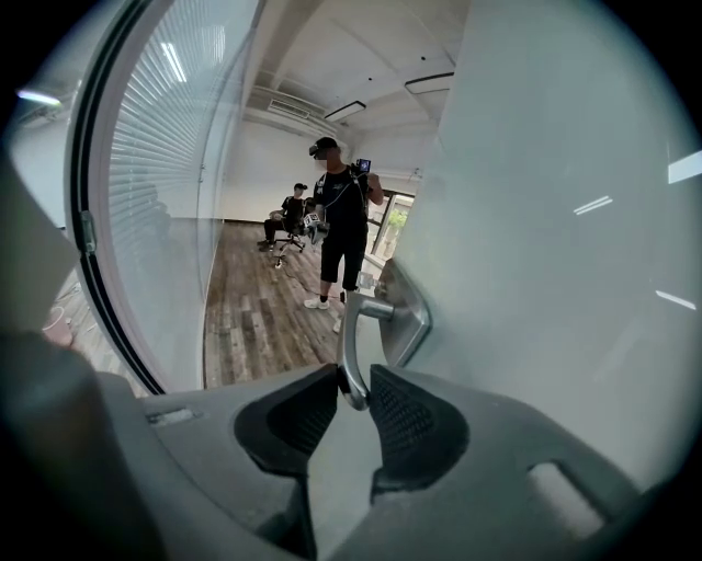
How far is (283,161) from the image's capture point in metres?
3.338

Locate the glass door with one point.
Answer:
[548, 274]

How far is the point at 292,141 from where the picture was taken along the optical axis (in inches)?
126.31

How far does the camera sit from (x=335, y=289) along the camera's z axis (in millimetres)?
2172

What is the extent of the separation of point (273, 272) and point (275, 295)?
0.516m

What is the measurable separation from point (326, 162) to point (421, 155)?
8.003 feet

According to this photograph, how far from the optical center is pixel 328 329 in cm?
152.1

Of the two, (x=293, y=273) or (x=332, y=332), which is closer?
(x=332, y=332)

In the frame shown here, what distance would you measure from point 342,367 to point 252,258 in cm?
261.8

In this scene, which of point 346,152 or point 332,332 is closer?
point 332,332

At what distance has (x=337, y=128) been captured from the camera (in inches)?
127.60

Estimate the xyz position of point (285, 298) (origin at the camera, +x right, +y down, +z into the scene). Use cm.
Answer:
(-72.1, 18.8, 171.5)

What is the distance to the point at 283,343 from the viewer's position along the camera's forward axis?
1228mm

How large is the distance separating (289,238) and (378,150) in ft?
9.093

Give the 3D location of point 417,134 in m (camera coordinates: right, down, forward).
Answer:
(1.239, -2.808, 2.416)

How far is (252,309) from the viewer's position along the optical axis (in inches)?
55.68

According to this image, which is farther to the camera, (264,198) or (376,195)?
(264,198)

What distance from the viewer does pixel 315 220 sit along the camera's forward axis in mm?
1030
